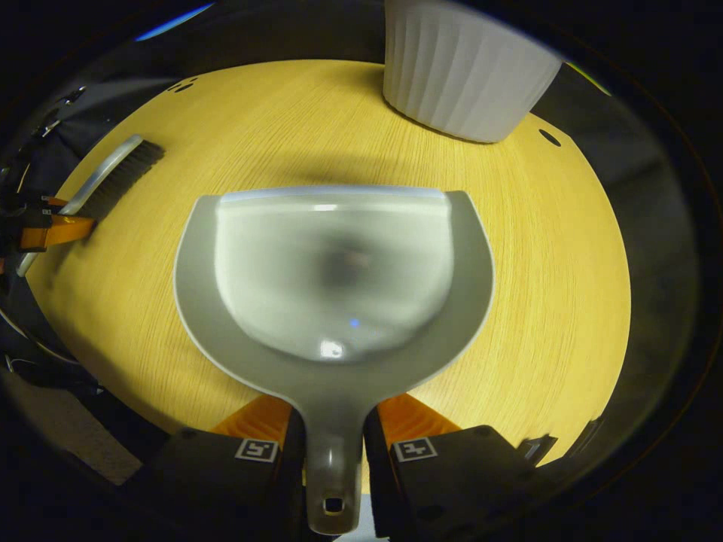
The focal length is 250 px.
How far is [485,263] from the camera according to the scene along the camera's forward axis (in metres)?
0.141

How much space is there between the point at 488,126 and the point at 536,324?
0.222 metres

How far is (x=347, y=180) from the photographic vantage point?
0.189 meters

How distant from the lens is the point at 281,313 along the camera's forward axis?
151 millimetres

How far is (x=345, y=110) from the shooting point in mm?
226

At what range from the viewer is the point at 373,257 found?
16.5cm

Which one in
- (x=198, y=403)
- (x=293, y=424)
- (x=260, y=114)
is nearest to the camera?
(x=293, y=424)

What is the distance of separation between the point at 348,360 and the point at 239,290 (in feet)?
0.302

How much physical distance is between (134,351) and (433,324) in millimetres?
243

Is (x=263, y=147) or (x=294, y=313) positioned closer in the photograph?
(x=294, y=313)

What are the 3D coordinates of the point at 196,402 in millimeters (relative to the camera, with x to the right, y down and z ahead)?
(-118, 111, 121)

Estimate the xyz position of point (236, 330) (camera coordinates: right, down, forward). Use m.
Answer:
(-0.082, 0.045, 0.139)

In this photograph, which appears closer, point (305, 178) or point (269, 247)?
point (269, 247)

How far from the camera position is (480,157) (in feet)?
0.706

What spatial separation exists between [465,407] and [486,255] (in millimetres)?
124

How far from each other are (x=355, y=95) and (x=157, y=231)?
0.989 ft

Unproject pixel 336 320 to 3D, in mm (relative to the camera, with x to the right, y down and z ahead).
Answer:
(-16, 37, 153)

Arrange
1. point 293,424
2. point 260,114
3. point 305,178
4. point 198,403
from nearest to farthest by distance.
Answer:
point 293,424 < point 198,403 < point 305,178 < point 260,114

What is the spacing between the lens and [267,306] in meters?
0.151

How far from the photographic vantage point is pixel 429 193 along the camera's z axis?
169 mm

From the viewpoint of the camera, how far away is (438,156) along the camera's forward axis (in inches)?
8.22

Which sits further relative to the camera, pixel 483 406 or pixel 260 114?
pixel 260 114

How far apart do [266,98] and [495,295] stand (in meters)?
0.378
